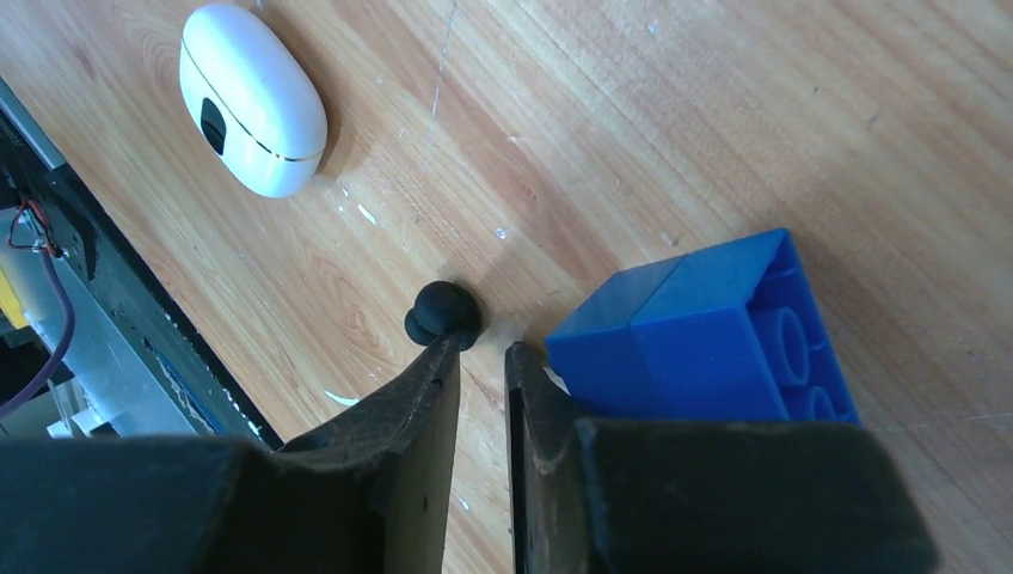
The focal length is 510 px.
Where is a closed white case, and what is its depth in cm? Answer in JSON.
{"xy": [251, 98], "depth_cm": 14.0}
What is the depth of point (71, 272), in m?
0.449
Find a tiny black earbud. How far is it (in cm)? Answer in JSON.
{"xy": [443, 313], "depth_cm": 14.8}
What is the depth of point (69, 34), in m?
0.245
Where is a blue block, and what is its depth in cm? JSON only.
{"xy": [710, 336], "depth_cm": 7.6}
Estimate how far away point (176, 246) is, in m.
0.282
